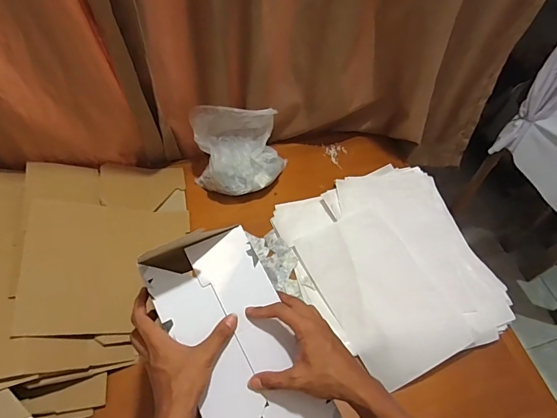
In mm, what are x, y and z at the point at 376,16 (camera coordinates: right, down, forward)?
(206, -403, 836)

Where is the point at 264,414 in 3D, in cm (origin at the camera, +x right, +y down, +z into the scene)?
(-1.6, 23.8, 46.2)

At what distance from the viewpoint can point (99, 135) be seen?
85.6 centimetres

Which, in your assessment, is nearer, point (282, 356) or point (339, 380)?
point (339, 380)

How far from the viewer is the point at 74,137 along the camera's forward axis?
834mm

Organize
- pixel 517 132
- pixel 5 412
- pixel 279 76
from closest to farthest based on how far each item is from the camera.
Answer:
pixel 5 412
pixel 279 76
pixel 517 132

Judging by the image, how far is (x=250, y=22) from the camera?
73.4 centimetres

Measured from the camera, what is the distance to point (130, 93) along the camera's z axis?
2.579 feet

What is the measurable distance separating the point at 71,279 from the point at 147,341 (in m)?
0.375

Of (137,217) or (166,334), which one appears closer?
(166,334)

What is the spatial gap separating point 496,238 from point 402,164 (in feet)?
3.374

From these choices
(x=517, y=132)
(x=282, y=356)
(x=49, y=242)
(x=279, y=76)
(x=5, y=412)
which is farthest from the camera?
(x=517, y=132)

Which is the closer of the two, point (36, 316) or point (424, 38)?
point (36, 316)

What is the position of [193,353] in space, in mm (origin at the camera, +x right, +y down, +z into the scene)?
(-96, 164, 452)

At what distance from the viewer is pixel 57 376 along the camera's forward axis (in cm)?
67.0

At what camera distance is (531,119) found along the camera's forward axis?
3.349ft

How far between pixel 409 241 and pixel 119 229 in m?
0.627

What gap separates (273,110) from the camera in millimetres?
938

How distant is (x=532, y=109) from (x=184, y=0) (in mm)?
871

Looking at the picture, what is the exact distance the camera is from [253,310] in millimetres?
501

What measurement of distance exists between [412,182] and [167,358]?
73.0 centimetres

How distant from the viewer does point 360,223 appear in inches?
35.39

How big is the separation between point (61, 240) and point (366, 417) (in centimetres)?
64.5
